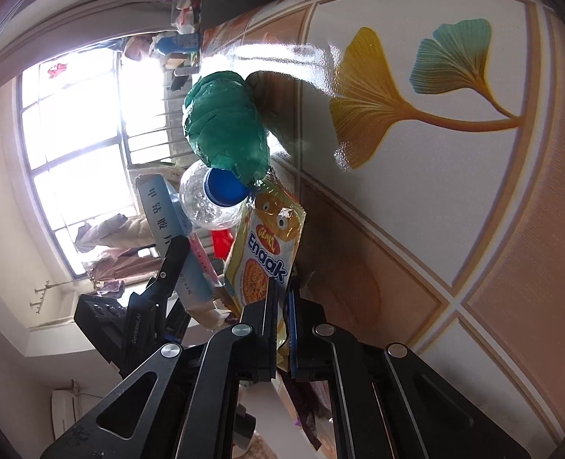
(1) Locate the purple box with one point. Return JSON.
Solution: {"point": null}
(2) Pixel column 312, row 262 and pixel column 326, row 137: which one is nearer to the camera? Return JSON.
Solution: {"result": "pixel column 326, row 137"}
